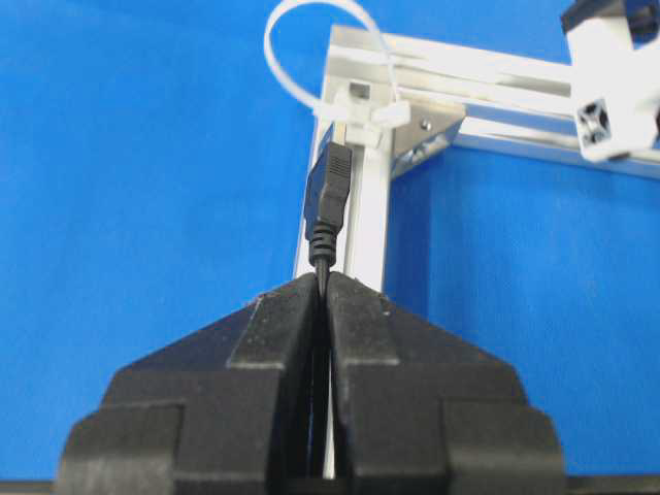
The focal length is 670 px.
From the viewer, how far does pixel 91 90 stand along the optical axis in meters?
0.28

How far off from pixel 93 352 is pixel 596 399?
7.06 inches

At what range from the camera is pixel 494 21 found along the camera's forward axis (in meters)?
0.34

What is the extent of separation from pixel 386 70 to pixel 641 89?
0.451 ft

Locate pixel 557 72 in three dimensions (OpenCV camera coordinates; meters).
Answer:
(0.096, -0.076, 0.278)

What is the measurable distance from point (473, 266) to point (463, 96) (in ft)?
0.22

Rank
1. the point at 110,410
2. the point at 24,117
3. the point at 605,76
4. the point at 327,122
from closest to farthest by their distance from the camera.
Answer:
1. the point at 110,410
2. the point at 605,76
3. the point at 327,122
4. the point at 24,117

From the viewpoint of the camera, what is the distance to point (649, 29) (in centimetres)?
16.3

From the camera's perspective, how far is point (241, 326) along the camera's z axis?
11.1 cm

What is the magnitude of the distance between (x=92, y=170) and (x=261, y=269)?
0.261 feet

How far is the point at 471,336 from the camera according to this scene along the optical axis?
9.83 inches

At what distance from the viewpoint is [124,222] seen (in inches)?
10.08

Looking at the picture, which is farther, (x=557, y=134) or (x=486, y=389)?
(x=557, y=134)

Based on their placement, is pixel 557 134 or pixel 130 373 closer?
pixel 130 373

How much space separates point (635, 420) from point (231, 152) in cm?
18.6

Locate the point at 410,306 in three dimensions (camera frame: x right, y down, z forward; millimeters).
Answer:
(32, 19, 253)

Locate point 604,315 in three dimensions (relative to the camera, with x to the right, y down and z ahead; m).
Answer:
(0.109, 0.023, 0.261)

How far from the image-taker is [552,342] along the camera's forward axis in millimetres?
252

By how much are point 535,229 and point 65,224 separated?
18.6 centimetres

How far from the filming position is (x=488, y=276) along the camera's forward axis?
26.3 centimetres

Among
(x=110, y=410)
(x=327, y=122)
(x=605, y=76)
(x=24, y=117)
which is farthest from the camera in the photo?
(x=24, y=117)

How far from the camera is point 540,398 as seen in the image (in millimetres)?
241

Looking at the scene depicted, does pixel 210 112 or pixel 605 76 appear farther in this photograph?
pixel 210 112
